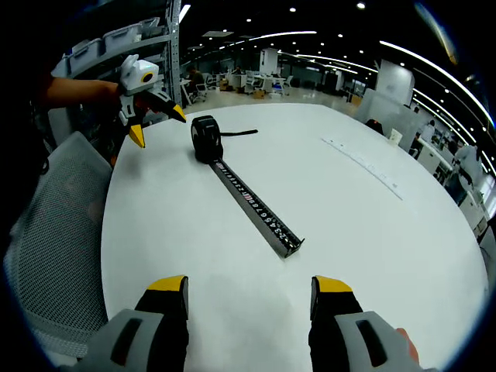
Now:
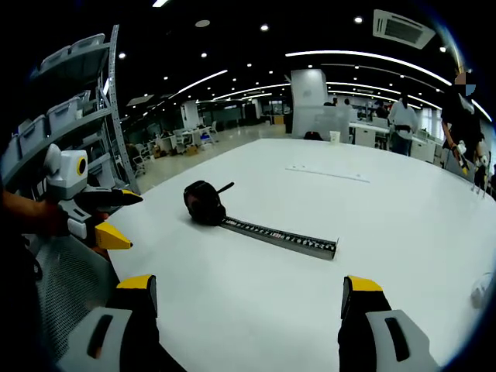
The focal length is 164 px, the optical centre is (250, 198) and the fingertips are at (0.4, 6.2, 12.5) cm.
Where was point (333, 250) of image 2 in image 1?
[291, 248]
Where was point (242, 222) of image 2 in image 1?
[229, 169]
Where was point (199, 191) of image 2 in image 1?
[200, 125]
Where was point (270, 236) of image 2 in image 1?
[241, 195]
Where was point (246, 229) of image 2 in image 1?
[227, 176]
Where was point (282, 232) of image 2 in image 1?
[255, 196]
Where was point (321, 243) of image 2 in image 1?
[283, 232]
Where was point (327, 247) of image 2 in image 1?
[286, 241]
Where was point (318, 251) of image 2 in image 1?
[276, 239]
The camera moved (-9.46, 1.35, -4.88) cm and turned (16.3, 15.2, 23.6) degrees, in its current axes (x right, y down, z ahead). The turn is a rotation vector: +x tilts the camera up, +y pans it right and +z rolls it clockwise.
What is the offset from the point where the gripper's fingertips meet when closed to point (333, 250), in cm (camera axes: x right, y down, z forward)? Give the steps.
Match in image 1: (291, 248)
Lens distortion: too large to triangulate
Estimated depth ≈ 21.2 cm
Right of the camera ≈ 12.3 cm
Down from the camera ≈ 7.7 cm
From the fingertips = (right, down, depth) - fingertips = (12.3, 7.7, 21.2) - (0.4, 6.2, 12.5) = (11.9, 1.5, 8.7) cm
Between the fingers? no
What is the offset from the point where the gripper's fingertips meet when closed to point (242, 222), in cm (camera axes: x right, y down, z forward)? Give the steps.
Match in image 1: (229, 169)
Lens distortion: small
With the camera's turn undone = (229, 169) rotated by (-16.3, -15.2, -23.6) degrees = (182, 236)
Parallax in x = 182 - 242 = -60 px
Pixels from centre = 182 - 250 = -68 px
Depth = (focal length × move right - pixels from centre × move ahead) / parallax = (164 × (-9.46) - (-68) × (-4.88)) / (-60) = (-1551.44 - 331.84) / (-60) = -1883.28 / (-60) = 31.4 cm
Right of the camera = (x - centre x) × depth / focal length = (242 - 250) × 31.4 / 164 = -1.5 cm
Down from the camera = (y - centre y) × depth / focal length = (222 - 198) × 31.4 / 164 = 4.6 cm
From the fingertips = (right, down, depth) - fingertips = (-1.5, 4.6, 31.4) - (0.4, 6.2, 12.5) = (-1.9, -1.6, 18.9) cm
Between the fingers? no
